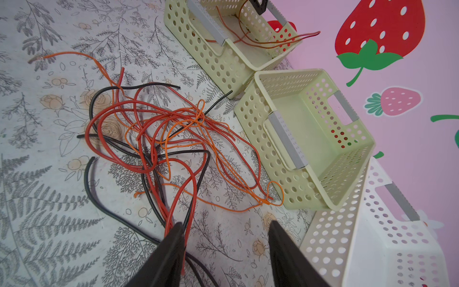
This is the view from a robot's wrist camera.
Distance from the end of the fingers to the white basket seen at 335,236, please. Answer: 8.1 inches
